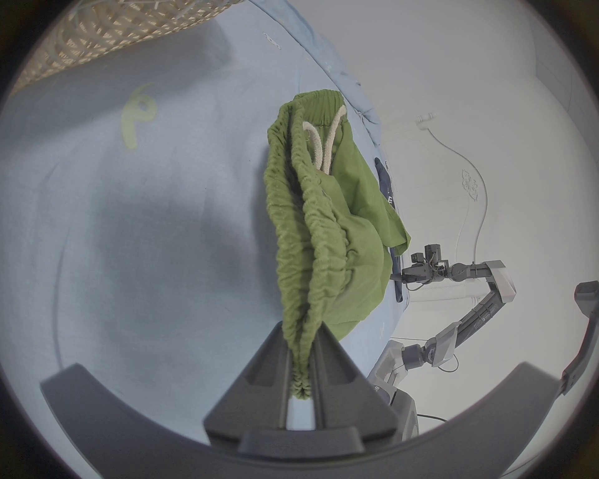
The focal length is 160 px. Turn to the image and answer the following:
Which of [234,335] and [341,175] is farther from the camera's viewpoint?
[341,175]

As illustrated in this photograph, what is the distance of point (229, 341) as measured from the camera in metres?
0.083

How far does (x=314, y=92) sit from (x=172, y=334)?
0.197 metres

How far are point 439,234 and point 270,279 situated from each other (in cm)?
109.9

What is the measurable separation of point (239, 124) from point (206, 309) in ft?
0.466

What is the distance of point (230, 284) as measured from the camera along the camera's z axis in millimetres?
93

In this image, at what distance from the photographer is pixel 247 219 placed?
0.367ft

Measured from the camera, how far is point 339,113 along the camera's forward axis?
0.122 m

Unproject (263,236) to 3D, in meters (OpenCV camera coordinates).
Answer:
(-0.028, -0.002, 0.121)

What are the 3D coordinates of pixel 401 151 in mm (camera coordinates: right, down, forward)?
(793, -684, 1034)

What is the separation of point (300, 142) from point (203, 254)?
91 mm

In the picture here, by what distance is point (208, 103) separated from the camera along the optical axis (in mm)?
92

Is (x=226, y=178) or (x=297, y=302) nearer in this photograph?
(x=297, y=302)

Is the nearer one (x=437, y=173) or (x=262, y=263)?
(x=262, y=263)

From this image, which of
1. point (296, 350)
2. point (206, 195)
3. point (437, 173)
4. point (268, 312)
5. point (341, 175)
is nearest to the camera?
point (296, 350)

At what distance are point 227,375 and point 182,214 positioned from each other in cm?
10.0

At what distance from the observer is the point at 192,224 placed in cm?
8.1

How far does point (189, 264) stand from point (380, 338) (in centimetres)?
43.2

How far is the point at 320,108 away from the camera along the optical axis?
11.7 centimetres

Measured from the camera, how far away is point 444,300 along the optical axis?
69.6 cm

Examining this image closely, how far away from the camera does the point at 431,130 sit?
881mm

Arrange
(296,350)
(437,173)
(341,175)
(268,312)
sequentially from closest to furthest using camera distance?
(296,350) < (268,312) < (341,175) < (437,173)

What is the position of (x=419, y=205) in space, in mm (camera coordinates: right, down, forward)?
(784, -221, 904)
